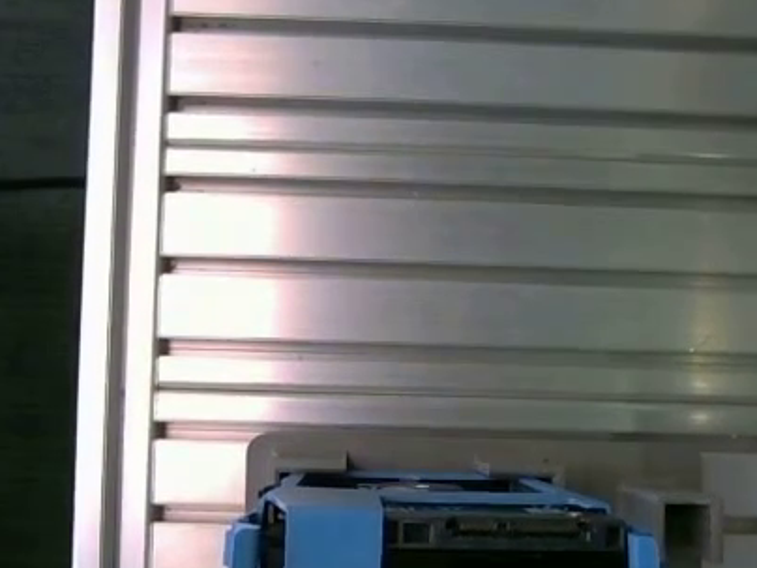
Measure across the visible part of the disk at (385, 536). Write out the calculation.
Actual span: about 11.3 cm
Endpoints: (228, 532), (657, 545)
Span in pixels = sqrt((657 - 228)^2 + (545 - 532)^2) = 429 px
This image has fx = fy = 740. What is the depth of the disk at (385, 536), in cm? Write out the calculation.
Distance from the camera = focal length * actual span / span in pixels = 740 * 11.3 / 429 = 19.5 cm
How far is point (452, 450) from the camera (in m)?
0.353
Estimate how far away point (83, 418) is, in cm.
35.3
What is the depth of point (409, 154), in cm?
35.9
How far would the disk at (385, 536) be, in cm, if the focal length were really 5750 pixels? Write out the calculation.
Distance from the camera = focal length * actual span / span in pixels = 5750 * 11.3 / 429 = 151.5 cm
